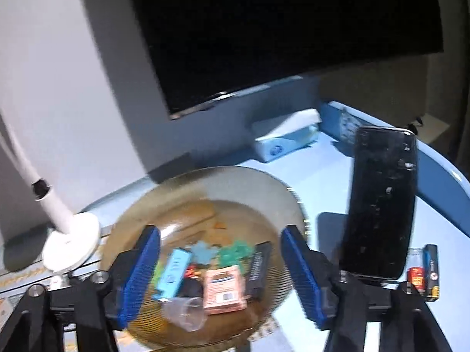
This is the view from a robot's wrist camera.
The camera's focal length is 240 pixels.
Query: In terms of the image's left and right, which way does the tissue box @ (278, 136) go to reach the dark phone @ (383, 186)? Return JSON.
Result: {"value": "right"}
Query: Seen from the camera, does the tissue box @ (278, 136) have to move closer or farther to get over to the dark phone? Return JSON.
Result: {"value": "closer"}
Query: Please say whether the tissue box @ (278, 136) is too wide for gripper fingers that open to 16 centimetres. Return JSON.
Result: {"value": false}
